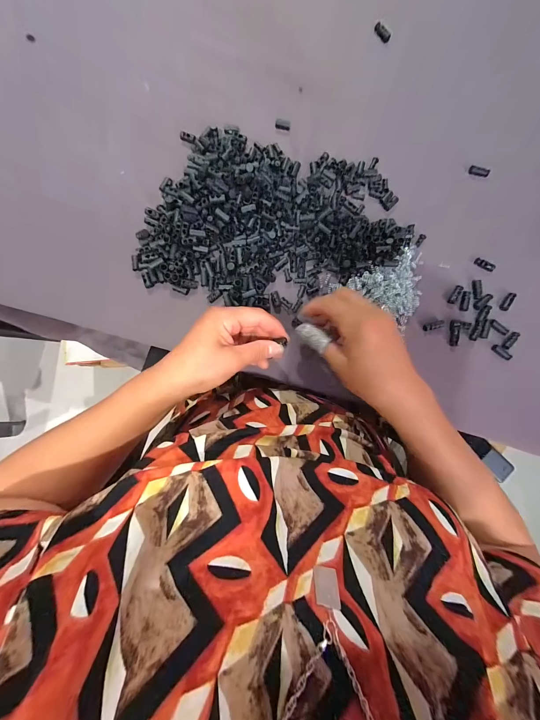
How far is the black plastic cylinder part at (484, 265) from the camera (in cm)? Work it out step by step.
Endpoints: (474, 260), (494, 269)
Real span: about 3.0 cm
Span in the image = sqrt((494 - 474)^2 + (269 - 260)^2) = 22 px
Focal length: about 260 px
Distance from the camera = focal length * real span / span in the image = 260 * 3.0 / 22 = 35.5 cm
